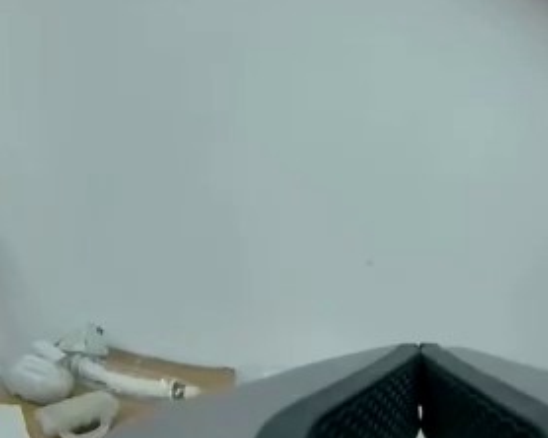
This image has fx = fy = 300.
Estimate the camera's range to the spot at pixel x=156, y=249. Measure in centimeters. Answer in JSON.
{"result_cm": 98.1}

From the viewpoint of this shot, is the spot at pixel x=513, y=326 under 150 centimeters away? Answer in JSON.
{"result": true}

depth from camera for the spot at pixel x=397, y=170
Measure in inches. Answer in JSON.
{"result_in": 36.4}

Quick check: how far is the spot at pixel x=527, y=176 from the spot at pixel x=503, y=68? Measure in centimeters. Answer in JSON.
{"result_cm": 49.3}

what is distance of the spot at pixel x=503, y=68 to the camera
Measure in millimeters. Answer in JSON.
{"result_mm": 888}

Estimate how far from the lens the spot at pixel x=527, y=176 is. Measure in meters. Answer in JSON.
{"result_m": 0.884}

